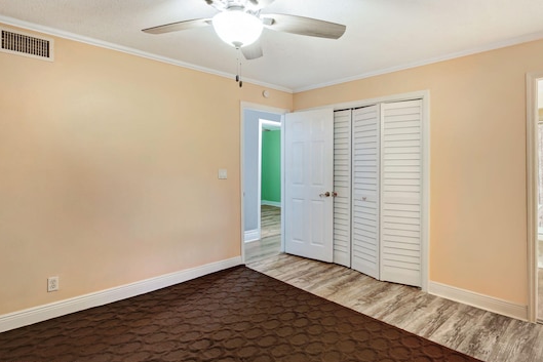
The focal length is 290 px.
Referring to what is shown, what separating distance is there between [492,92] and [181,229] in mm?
3419

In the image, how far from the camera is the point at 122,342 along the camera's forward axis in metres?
2.31

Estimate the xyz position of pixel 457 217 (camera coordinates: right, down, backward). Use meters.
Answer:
(1.85, 0.36, -2.78)

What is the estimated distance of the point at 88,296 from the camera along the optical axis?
112 inches

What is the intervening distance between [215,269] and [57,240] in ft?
5.30

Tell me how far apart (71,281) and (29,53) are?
1949 mm

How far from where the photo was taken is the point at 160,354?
2.15 meters

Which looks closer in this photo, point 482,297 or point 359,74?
point 482,297

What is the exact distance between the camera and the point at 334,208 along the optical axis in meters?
3.88

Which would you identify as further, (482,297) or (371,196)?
(371,196)

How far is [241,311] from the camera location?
2705mm

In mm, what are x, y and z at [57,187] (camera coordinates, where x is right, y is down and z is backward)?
(-1814, 45, -2655)

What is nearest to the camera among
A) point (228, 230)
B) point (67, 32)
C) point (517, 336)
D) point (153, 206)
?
point (517, 336)

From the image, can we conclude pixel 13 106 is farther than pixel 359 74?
No

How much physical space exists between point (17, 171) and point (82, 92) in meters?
0.83

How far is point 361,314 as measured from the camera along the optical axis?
259 cm

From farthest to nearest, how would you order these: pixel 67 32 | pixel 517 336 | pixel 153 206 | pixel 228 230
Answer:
1. pixel 228 230
2. pixel 153 206
3. pixel 67 32
4. pixel 517 336

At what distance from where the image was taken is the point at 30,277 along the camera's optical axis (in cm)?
257

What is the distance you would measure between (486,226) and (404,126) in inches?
49.3

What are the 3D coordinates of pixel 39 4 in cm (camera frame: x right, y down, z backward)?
(-162, -125, -214)

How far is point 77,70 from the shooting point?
8.87ft

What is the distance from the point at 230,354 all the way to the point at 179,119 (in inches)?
93.2

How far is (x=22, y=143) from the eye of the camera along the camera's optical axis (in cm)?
250
